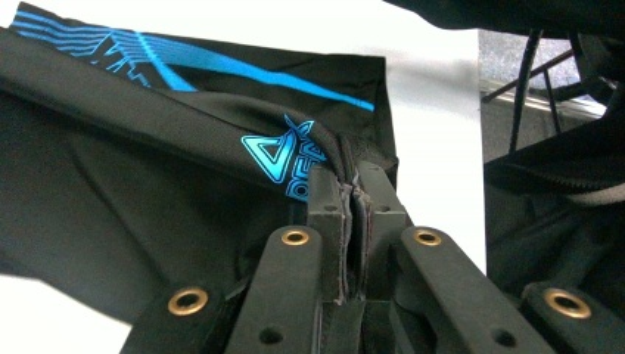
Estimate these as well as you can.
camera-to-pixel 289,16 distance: 31.8 centimetres
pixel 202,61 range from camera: 27.4 centimetres
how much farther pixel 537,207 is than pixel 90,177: 7.0 centimetres
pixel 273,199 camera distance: 19.4 centimetres
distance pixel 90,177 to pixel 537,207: 33.9 centimetres
